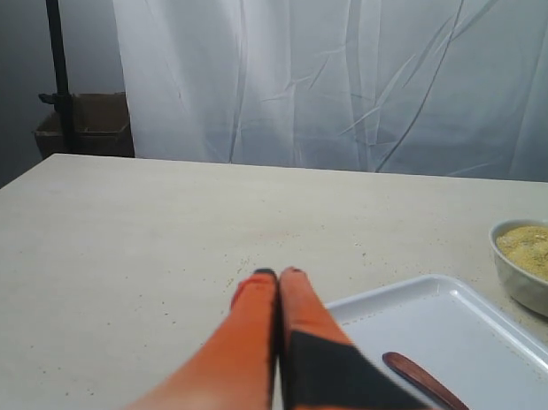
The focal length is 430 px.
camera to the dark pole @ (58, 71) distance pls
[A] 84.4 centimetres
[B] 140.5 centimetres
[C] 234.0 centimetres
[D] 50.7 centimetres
[A] 84.4 centimetres

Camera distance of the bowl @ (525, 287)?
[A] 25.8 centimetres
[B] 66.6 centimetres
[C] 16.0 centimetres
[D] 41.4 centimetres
[D] 41.4 centimetres

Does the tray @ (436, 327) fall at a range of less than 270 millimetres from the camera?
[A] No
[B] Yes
[A] No

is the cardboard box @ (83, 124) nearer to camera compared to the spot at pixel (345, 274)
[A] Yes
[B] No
[B] No

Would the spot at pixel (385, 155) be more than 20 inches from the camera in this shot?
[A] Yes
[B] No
[A] Yes

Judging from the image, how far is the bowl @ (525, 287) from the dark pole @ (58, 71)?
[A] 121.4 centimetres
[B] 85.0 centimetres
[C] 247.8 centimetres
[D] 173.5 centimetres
[B] 85.0 centimetres

